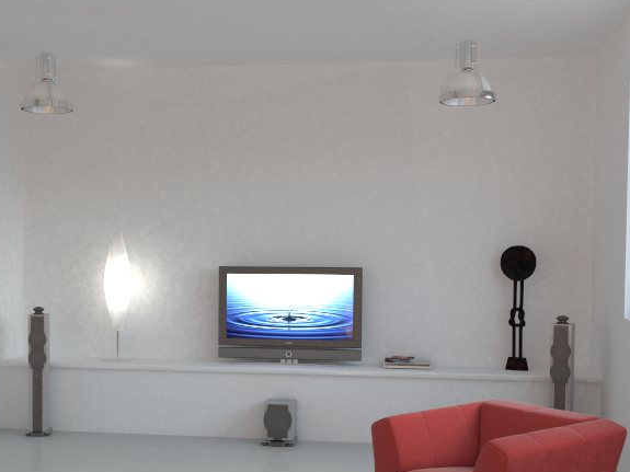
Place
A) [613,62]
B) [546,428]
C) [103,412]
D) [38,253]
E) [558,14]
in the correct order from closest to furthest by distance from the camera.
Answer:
1. [546,428]
2. [558,14]
3. [613,62]
4. [103,412]
5. [38,253]

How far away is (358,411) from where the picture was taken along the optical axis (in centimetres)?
865

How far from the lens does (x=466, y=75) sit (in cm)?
665

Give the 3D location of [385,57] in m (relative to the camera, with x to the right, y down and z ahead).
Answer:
(0.64, -1.63, 9.13)

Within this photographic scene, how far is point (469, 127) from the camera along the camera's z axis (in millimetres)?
9228

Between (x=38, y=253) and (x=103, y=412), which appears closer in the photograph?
(x=103, y=412)

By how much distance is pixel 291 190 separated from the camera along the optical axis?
939cm

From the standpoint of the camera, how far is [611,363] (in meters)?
8.00

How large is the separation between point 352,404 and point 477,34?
132 inches

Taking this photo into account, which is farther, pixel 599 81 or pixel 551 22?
pixel 599 81

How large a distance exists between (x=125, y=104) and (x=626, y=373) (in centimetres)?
528

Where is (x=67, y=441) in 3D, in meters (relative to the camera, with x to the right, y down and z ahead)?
(-2.19, 1.82, 8.40)

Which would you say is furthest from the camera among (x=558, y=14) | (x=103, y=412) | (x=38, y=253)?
(x=38, y=253)

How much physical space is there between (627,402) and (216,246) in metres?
4.07

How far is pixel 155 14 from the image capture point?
7.55 meters

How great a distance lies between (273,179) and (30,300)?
2.76m

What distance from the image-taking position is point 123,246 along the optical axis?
922cm

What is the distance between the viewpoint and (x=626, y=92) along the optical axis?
775 centimetres

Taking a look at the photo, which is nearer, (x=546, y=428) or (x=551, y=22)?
(x=546, y=428)

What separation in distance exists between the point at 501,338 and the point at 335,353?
5.07ft

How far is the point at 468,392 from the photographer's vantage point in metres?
8.56

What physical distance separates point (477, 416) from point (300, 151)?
13.1 feet

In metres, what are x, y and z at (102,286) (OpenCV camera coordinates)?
(-2.12, 0.50, 9.57)
